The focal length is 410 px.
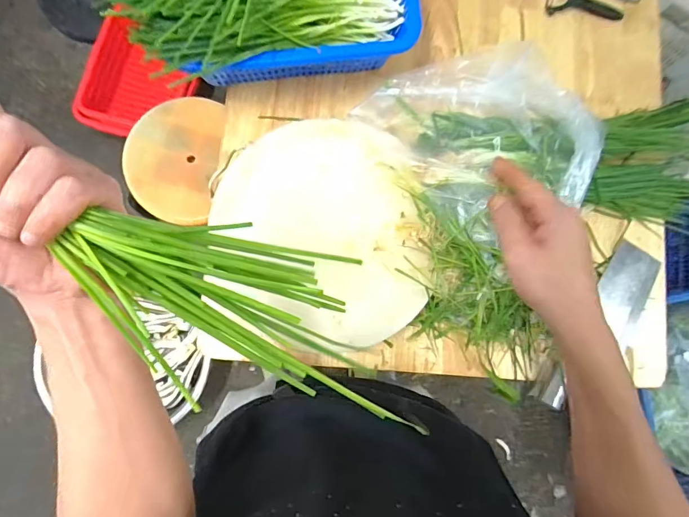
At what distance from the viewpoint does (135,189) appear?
3.187ft

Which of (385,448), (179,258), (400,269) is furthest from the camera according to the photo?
(400,269)

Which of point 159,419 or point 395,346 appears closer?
point 159,419

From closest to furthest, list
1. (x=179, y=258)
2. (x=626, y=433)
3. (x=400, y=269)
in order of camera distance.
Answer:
(x=179, y=258) → (x=626, y=433) → (x=400, y=269)

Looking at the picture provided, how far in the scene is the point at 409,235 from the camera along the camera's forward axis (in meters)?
0.652

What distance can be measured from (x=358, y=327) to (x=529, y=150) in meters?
0.397

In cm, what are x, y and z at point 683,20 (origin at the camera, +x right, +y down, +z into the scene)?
(117.8, -82.9, 143.9)

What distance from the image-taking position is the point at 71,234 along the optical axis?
23.7cm

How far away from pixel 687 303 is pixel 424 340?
1.129 metres

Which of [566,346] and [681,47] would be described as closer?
[566,346]

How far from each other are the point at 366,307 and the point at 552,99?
1.407 feet

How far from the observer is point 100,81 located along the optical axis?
1.305 metres

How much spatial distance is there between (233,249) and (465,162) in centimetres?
48.2

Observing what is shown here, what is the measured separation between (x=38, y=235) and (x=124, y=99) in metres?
1.379

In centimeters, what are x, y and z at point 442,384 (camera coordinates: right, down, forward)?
(33.6, 43.2, 142.0)

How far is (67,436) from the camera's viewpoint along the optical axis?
0.281 m

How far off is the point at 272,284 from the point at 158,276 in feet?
0.226

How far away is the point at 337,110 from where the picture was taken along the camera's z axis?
0.715 metres

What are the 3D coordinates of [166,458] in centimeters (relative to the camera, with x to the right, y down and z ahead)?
(-12.9, 14.5, 30.0)

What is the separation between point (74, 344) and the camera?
0.886 ft

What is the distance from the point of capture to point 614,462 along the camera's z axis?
0.993ft

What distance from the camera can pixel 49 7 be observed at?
1.447m

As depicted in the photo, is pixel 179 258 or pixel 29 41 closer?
pixel 179 258
